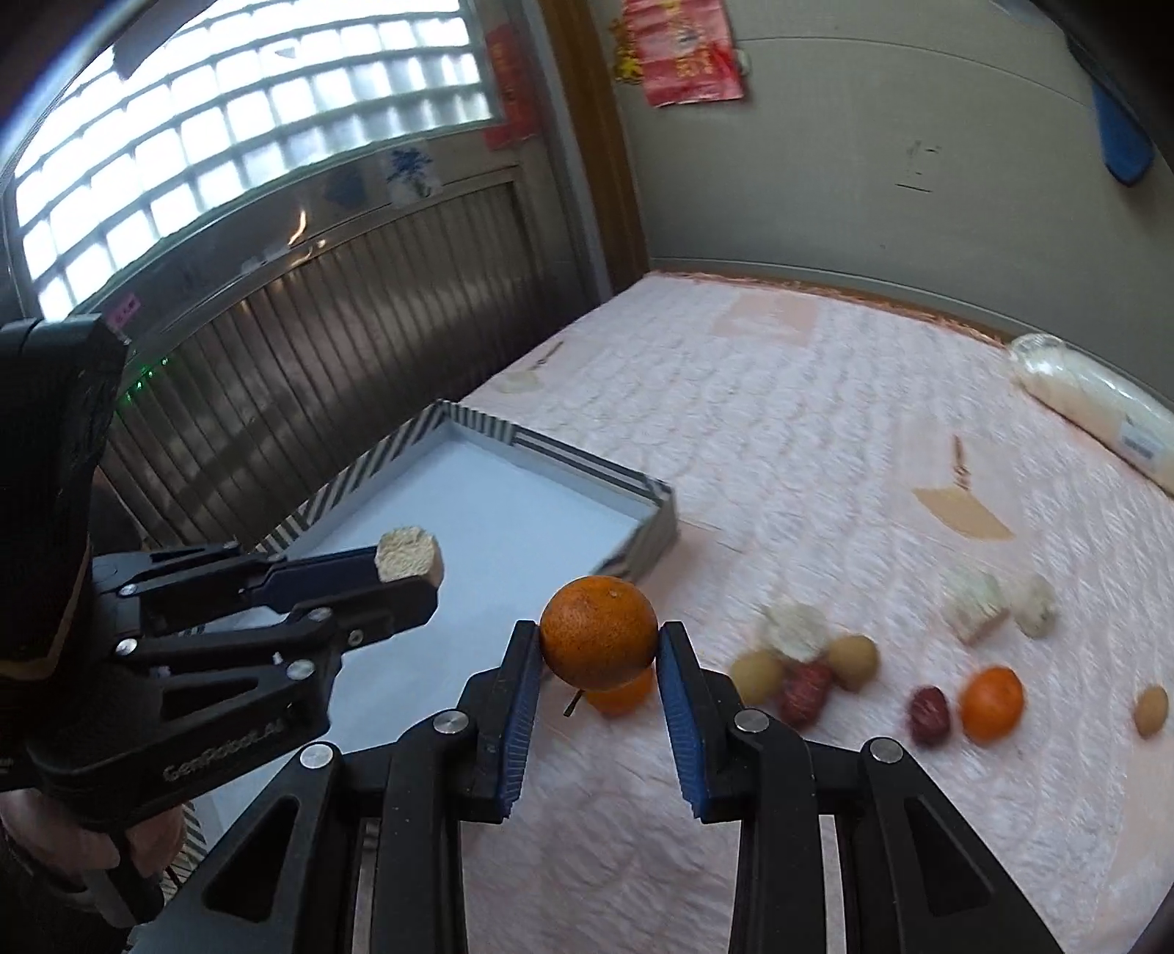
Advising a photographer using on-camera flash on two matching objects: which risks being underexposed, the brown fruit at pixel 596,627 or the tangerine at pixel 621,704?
the tangerine
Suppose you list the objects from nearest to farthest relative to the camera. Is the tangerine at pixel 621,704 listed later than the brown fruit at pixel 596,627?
yes
